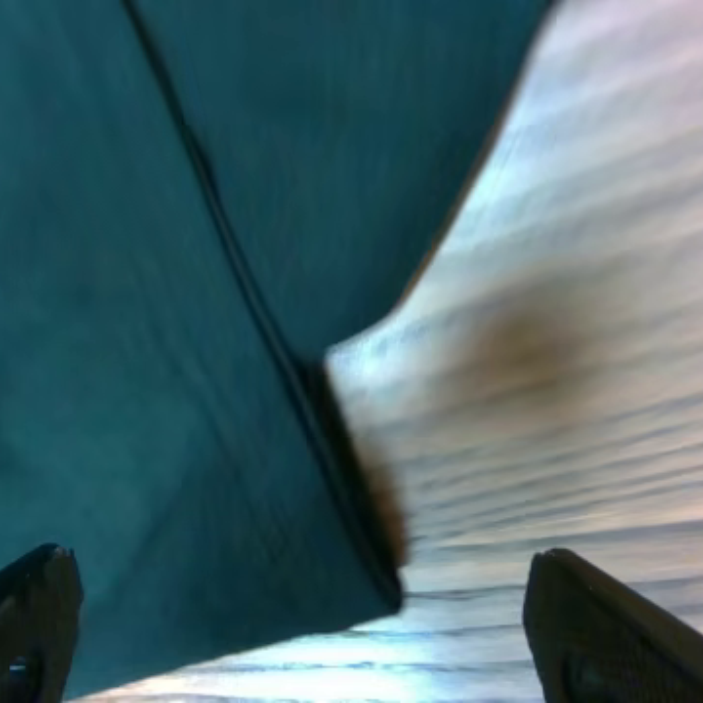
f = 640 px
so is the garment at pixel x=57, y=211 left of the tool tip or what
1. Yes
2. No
1
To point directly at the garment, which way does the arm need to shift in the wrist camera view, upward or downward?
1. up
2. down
1
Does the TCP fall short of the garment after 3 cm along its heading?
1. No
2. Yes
2
